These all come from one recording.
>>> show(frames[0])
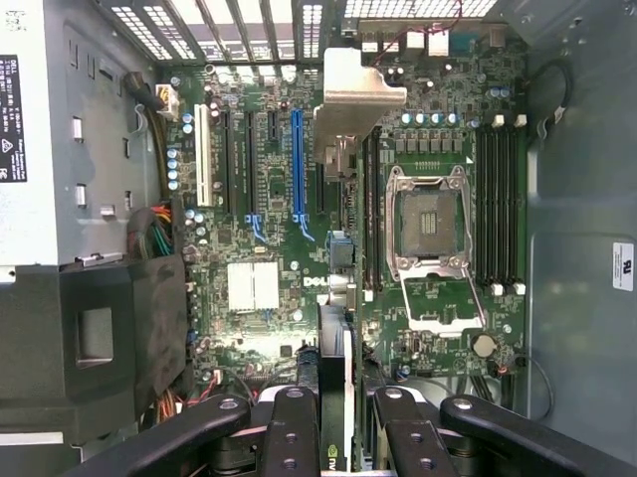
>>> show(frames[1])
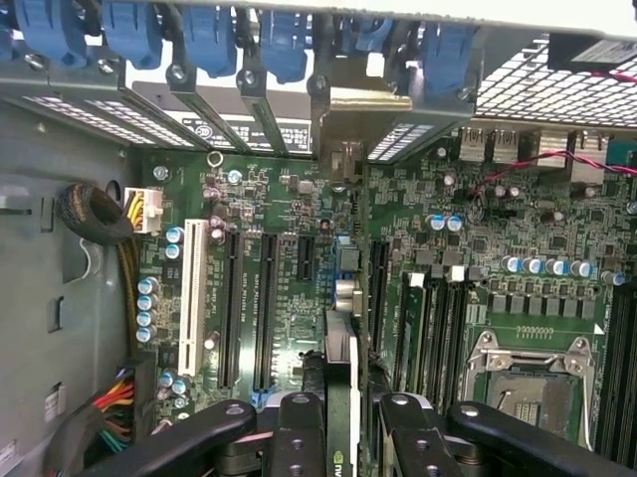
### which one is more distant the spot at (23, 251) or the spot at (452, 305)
spot at (452, 305)

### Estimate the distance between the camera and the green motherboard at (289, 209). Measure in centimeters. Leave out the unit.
22.2

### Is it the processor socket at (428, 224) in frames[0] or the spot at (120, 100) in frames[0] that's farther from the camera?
processor socket at (428, 224) in frames[0]

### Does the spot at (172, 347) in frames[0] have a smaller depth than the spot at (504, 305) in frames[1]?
No

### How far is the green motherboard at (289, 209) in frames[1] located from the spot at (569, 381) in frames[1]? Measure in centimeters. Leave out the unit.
19.2

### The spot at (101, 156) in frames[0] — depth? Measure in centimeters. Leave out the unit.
24.9

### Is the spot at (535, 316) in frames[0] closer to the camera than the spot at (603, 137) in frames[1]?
No

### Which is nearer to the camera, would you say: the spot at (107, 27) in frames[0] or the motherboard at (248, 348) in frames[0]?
spot at (107, 27) in frames[0]

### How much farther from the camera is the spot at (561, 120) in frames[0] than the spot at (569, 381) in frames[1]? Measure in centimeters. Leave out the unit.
7.8

